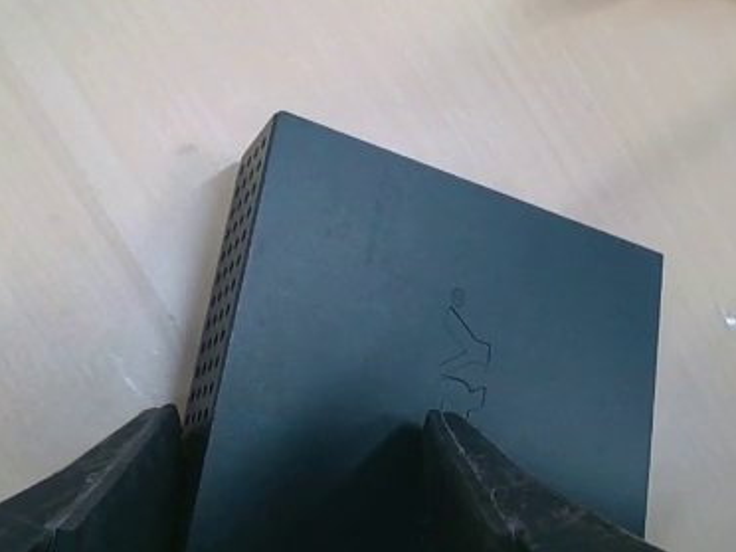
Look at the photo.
<question>Depth check: which is nearer the camera, pixel (673, 151) or pixel (107, 28)? Tell me briefly.</question>
<answer>pixel (107, 28)</answer>
<question>whats closer to the camera pixel (554, 224) or pixel (602, 198)
Answer in a sentence.</question>
<answer>Pixel (554, 224) is closer.</answer>
<question>dist pixel (171, 64) to pixel (107, 28)? Answer in a sentence.</question>
<answer>I'd say 1.5 centimetres.</answer>
